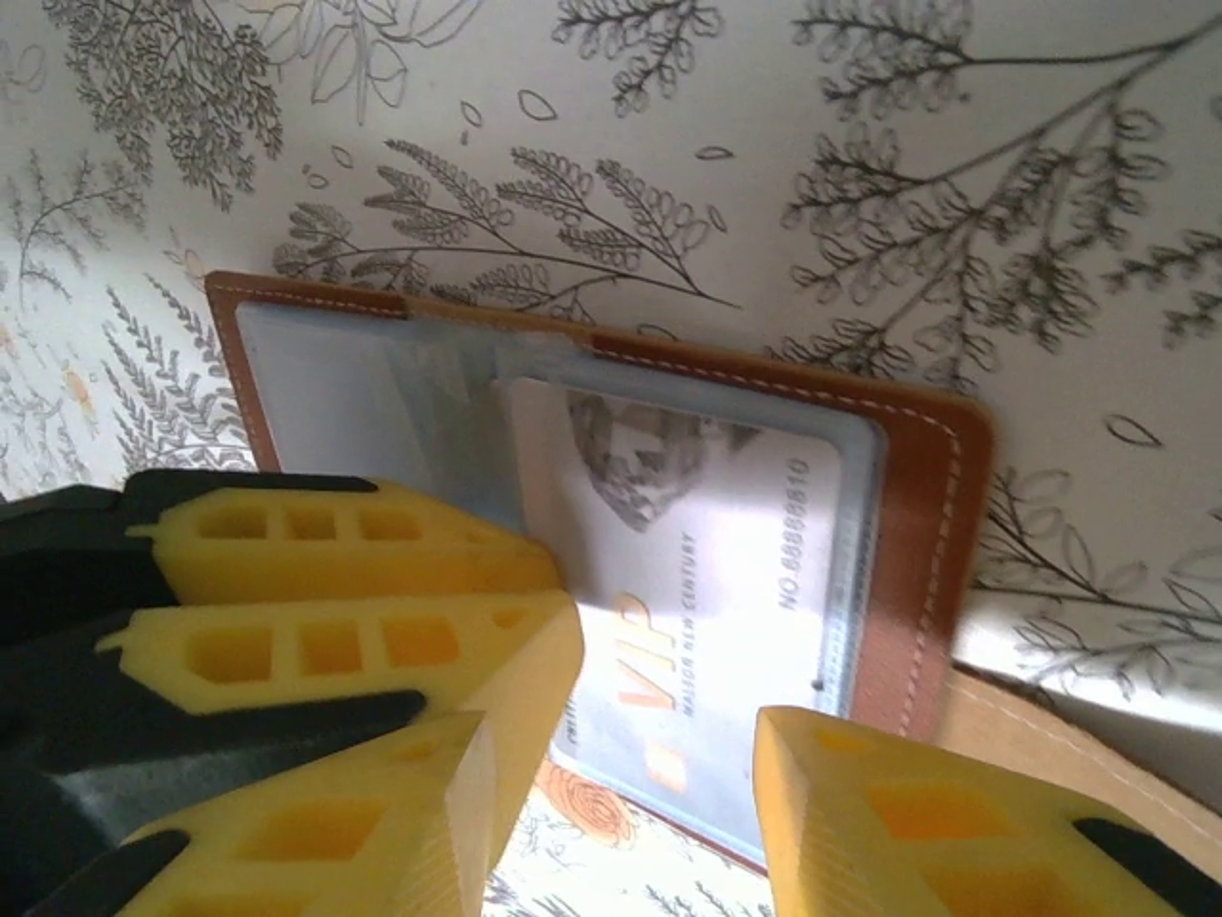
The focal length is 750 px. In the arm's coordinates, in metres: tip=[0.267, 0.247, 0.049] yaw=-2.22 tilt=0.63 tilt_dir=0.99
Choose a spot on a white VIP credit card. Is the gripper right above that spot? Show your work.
White VIP credit card: at (711, 539)
Where the gripper would land: (738, 614)
Error right in the image ≈ -0.005 m
Error up in the image ≈ 0.012 m
Image right, in the arm's axes = (cos(yaw), sin(yaw)) = (cos(-2.22), sin(-2.22)) = (-0.605, -0.797)
Image up, in the arm's axes = (-sin(yaw), cos(yaw)) = (0.797, -0.605)
Move = error right × image right + error up × image up = -0.005 × (-0.605, -0.797) + 0.012 × (0.797, -0.605) = (0.013, -0.003) m
Target = tip + move = (0.267, 0.247) + (0.013, -0.003) = (0.280, 0.244) m
Length of the move = √(0.013² + (-0.003)²) = 0.013 m
Lined up (within 0.02 m)? 0.013 < 0.02, so yes
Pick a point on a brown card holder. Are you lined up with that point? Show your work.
Brown card holder: at (940, 434)
Where the gripper would land: (738, 614)
Error right in the image ≈ 0.023 m
Error up in the image ≈ 0.035 m
Image right, in the arm's axes = (cos(yaw), sin(yaw)) = (cos(-2.22), sin(-2.22)) = (-0.605, -0.797)
Image up, in the arm's axes = (-sin(yaw), cos(yaw)) = (0.797, -0.605)
Move = error right × image right + error up × image up = 0.023 × (-0.605, -0.797) + 0.035 × (0.797, -0.605) = (0.014, -0.040) m
Target = tip + move = (0.267, 0.247) + (0.014, -0.040) = (0.281, 0.207) m
Length of the move = √(0.014² + (-0.040)²) = 0.042 m
Lined up (within 0.02 m)? 0.042 ≥ 0.02, so no
